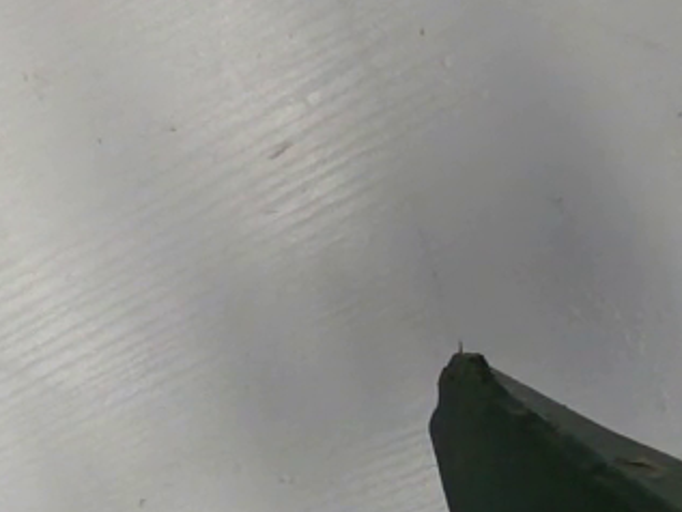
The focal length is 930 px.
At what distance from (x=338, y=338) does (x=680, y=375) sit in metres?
0.099

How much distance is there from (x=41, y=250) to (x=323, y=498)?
12.0 cm

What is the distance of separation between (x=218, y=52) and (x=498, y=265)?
10.7cm

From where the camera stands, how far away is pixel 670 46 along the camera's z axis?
0.284 metres

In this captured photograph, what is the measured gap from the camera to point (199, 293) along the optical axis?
0.292m

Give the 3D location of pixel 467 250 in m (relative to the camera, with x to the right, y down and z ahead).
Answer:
(0.036, -0.001, 0.289)

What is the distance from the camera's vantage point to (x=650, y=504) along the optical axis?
0.093 meters

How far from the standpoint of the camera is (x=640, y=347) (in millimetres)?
290

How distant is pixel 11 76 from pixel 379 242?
0.424ft

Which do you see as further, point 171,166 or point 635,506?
point 171,166

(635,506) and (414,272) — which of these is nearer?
(635,506)

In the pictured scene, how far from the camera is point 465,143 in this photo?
0.942ft

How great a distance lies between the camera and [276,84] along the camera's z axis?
0.287 m

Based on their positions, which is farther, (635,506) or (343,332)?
(343,332)

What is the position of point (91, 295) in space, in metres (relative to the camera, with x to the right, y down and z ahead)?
(-0.081, 0.013, 0.293)

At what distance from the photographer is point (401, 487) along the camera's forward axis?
295 millimetres

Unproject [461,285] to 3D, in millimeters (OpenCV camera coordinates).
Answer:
(34, 9, 290)

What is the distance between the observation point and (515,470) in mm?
121

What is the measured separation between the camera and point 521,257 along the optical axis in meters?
0.289

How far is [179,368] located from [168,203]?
0.175ft

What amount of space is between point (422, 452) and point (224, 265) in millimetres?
84
